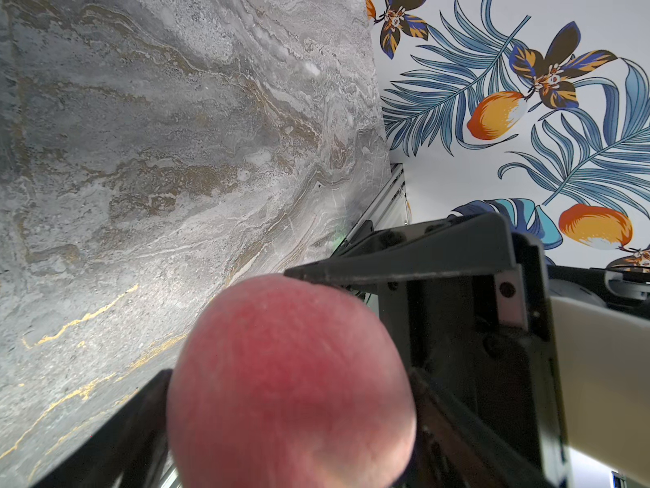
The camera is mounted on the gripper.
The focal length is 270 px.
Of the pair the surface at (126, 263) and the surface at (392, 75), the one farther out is the surface at (392, 75).
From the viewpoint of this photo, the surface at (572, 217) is 0.552 metres away.
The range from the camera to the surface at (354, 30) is 0.432 metres.
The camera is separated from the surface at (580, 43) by 0.426 metres.
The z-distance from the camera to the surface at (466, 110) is 0.536 metres.
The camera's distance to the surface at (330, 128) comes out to 0.398 metres.
